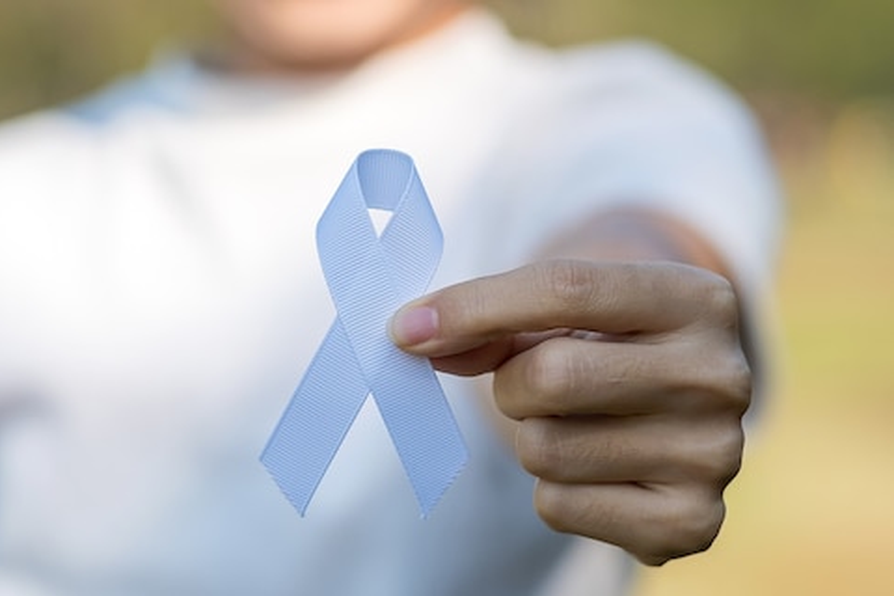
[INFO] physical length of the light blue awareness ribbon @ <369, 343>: 3.5 in
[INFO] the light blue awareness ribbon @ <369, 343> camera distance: 27.0 in
